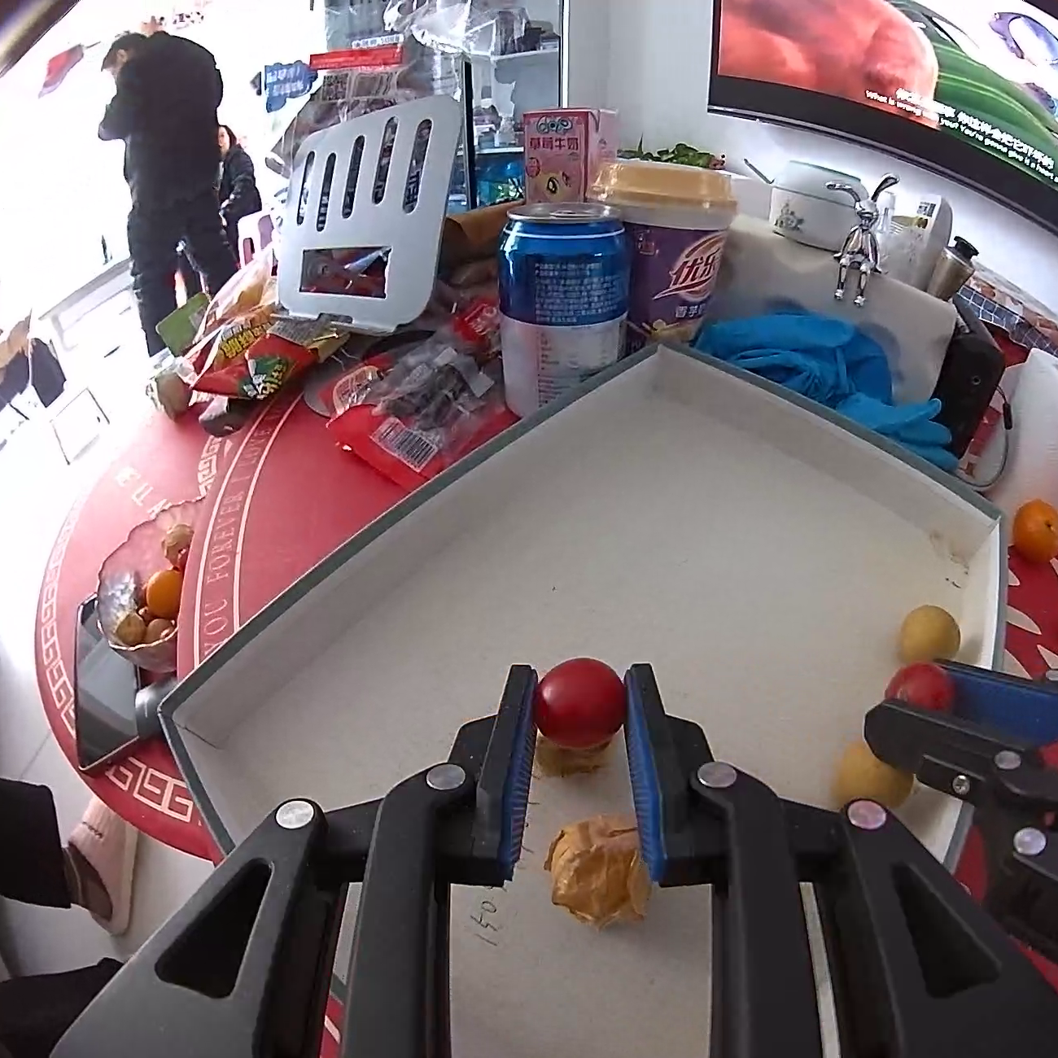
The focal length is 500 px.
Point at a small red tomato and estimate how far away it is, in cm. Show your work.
Position in the image: (579, 696)
Edge pixels: (580, 658), (580, 749)
Size in the image = 749 - 658 = 91 px
Actual size ~ 2.1 cm
Distance = focal length * actual size / size in the image = 500 * 2.1 / 91 = 11.5 cm
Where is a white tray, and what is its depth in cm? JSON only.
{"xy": [701, 523], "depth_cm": 20.9}
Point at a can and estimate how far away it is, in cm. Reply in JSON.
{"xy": [565, 255], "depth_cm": 18.7}
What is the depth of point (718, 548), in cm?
20.0
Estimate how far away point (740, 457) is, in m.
0.240
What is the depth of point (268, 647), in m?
0.143
